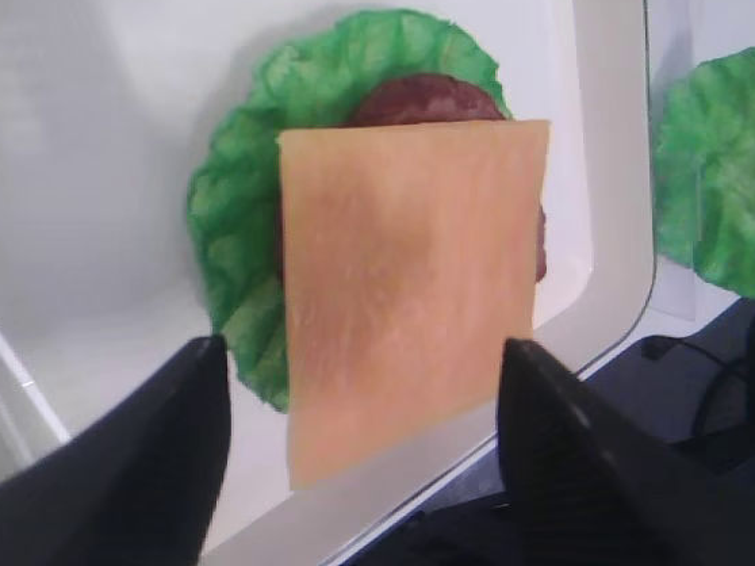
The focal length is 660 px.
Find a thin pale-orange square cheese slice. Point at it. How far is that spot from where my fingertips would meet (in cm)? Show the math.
Where the fingertips would meet: pixel (367, 364), depth ~ 12.1 cm
Thin pale-orange square cheese slice: pixel (407, 276), depth ~ 16.3 cm
Forward = object depth - fingertip depth = 16.3 - 12.1 = 4.2 cm
Right of the fingertips ~ 1.0 cm
Down from the fingertips ~ -1.2 cm
Total distance = sqrt(forward**2 + right**2 + down**2) = sqrt(4.2**2 + 1.0**2 + (-1.2)**2) = 4.5 cm
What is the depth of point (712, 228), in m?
0.310
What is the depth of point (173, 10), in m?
0.171
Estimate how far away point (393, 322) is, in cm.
16.4
